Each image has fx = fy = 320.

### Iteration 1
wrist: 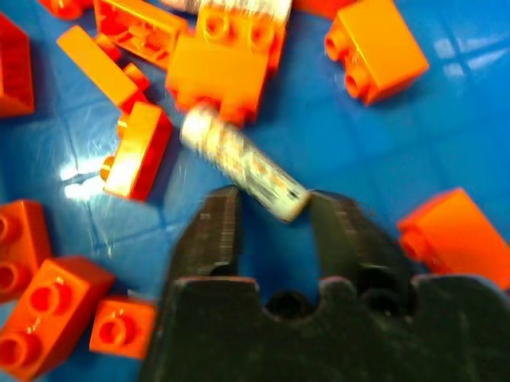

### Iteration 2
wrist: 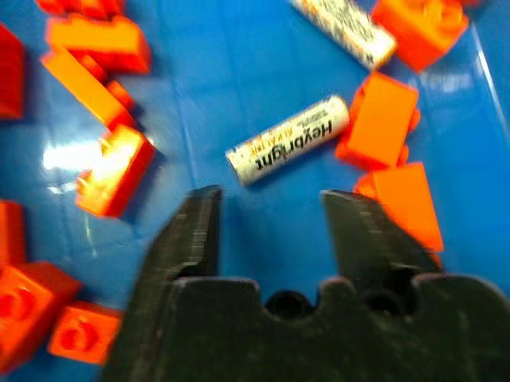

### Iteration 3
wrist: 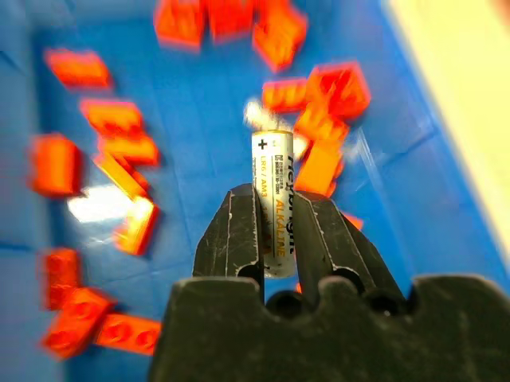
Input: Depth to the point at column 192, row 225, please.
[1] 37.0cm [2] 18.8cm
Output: 2
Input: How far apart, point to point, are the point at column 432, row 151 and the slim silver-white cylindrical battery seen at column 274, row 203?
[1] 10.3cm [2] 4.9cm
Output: 1
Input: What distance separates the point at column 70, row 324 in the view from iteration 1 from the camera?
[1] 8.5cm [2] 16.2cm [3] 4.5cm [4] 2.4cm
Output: 1
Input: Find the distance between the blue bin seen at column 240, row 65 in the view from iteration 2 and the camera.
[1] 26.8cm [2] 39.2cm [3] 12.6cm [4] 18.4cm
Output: 3
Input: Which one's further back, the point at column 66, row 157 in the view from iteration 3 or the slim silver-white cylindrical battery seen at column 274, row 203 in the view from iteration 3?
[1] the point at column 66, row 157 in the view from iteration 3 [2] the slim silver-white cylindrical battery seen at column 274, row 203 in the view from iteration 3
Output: 1
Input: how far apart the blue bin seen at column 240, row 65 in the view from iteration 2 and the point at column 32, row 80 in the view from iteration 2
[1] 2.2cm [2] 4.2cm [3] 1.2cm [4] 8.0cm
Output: 4
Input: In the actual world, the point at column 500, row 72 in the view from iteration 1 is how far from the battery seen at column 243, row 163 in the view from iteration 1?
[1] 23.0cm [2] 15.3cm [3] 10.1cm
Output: 3
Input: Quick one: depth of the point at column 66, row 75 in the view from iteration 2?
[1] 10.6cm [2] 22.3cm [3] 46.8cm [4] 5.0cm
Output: 1
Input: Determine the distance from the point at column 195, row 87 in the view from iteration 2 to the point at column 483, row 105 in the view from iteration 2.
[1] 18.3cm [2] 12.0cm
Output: 2
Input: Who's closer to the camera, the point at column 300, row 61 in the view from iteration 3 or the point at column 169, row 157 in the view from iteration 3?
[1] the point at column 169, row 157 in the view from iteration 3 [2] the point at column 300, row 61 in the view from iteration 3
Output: 1
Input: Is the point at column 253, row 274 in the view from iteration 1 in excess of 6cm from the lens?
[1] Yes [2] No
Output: 1
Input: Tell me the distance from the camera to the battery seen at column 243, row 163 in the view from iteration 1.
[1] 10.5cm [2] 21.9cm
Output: 1
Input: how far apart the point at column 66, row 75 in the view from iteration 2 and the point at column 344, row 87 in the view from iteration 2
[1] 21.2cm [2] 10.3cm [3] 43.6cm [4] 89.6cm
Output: 2
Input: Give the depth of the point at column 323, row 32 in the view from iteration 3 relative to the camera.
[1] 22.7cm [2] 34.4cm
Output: 1
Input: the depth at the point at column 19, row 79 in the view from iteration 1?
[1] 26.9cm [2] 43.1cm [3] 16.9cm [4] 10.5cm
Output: 4
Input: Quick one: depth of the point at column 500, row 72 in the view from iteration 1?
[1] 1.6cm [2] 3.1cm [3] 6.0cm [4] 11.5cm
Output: 4
